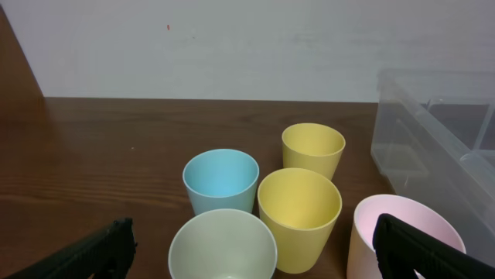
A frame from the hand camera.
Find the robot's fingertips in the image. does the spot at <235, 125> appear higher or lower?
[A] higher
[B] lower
A
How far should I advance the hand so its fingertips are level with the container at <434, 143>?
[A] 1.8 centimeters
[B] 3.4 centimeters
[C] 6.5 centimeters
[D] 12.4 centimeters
D
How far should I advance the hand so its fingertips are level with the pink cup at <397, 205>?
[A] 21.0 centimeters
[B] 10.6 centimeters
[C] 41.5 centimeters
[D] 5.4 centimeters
B
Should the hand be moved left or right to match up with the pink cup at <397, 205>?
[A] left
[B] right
B
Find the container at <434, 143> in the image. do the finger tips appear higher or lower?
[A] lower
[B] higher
A
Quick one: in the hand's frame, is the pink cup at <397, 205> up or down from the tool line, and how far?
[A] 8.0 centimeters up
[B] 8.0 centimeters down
B
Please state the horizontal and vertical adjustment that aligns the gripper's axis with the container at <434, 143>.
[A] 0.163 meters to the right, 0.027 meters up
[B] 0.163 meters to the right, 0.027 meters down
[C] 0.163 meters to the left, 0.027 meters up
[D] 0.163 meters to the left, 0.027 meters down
B
